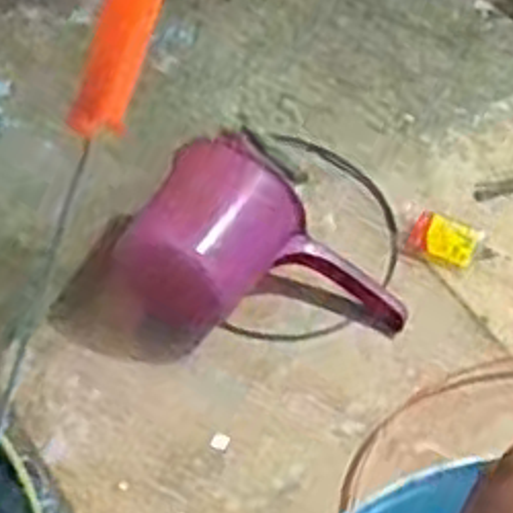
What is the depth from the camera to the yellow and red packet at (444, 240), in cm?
113.0
